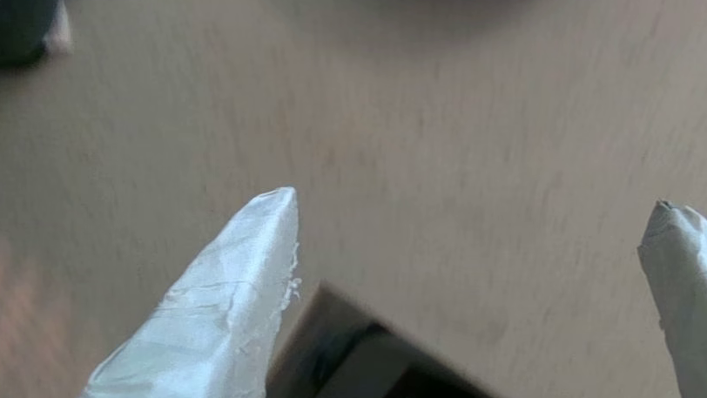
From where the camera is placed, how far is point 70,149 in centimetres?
38.1

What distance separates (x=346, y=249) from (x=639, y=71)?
188 mm

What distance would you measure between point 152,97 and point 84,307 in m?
0.150

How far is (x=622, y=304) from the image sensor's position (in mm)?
296

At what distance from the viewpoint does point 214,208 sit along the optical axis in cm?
35.8

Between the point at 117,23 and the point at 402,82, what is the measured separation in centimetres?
17.4

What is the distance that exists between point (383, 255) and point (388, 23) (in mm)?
130

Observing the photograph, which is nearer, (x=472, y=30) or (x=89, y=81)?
(x=472, y=30)

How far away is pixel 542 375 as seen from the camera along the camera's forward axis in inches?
12.43

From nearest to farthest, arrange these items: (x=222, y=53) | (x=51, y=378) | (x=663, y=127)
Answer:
(x=663, y=127), (x=222, y=53), (x=51, y=378)

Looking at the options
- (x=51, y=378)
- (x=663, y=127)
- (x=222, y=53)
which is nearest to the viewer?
(x=663, y=127)

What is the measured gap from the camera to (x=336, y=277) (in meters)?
0.344

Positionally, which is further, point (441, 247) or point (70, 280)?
point (70, 280)

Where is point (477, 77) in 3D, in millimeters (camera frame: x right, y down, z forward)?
(67, -64, 302)

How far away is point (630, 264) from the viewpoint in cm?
29.1

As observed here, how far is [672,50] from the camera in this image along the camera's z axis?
271 mm

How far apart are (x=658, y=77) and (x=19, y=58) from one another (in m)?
0.361

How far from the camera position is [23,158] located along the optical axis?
0.393 meters

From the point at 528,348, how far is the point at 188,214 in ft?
0.732

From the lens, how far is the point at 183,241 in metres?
0.367

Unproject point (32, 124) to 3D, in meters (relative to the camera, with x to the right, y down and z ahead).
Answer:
(-0.202, -0.046, 0.386)

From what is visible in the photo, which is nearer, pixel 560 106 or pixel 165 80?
pixel 560 106

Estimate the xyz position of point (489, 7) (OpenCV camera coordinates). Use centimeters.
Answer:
(7.1, -9.9, 29.4)
